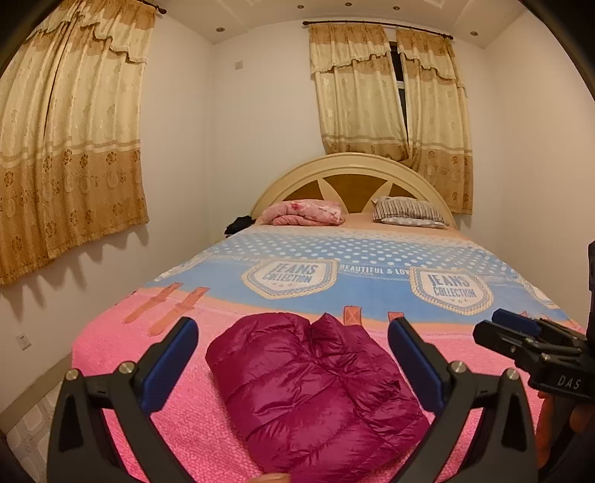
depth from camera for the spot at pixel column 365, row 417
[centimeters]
About 20.7 cm from the camera.
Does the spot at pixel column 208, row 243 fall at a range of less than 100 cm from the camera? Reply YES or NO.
NO.
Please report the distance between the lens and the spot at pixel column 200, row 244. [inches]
It's about 83.2 in away.
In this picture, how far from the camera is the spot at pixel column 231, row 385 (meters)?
That's 0.265 m.
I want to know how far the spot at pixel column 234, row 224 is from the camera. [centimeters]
The camera is 198.5 cm from the spot at pixel column 234, row 224.
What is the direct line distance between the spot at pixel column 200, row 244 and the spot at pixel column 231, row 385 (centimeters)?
About 203.0 cm apart.
